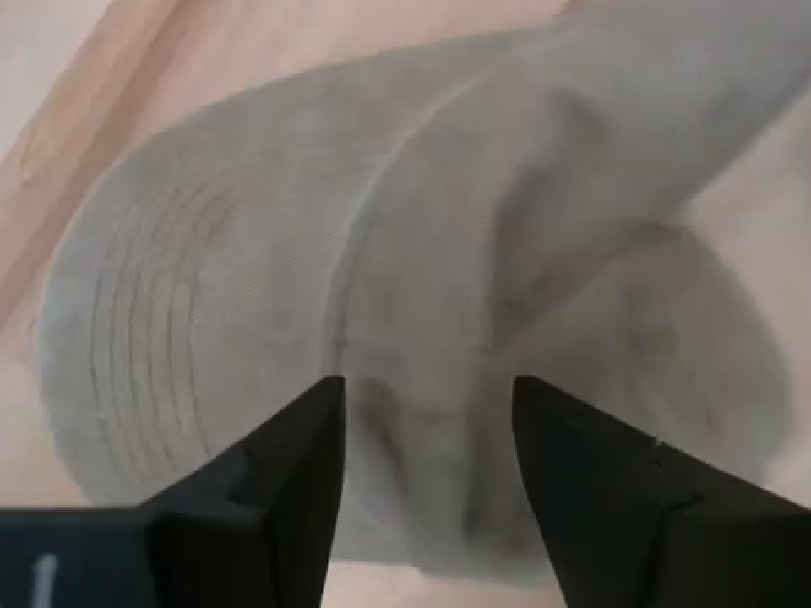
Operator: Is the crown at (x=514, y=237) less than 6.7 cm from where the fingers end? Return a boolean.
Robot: True
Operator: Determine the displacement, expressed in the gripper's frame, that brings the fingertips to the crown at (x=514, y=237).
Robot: Right by 2.2 cm; up by 2.6 cm; forward by 3.6 cm
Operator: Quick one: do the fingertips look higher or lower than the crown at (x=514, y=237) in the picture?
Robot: Lower
